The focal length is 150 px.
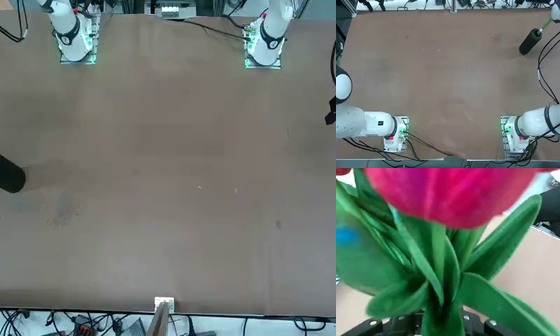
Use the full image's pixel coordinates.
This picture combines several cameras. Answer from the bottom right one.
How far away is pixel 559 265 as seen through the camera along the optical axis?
0.490 m

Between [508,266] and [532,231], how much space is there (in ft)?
0.550

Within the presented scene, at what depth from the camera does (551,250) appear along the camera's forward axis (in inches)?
20.13

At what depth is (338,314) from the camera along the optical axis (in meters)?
0.472

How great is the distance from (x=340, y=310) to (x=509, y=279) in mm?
539

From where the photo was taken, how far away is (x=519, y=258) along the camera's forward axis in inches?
20.05

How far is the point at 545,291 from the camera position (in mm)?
461

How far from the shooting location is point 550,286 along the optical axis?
0.466 meters

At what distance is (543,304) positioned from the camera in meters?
0.447

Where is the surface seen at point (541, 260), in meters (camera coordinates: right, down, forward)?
(0.309, 0.028, 0.501)

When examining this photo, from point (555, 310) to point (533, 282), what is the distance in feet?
0.305

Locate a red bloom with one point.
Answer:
[452,187]

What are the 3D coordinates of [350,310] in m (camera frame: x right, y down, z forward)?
(-0.303, 0.184, 0.474)

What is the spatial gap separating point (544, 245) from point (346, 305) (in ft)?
2.231

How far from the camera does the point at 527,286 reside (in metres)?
0.471
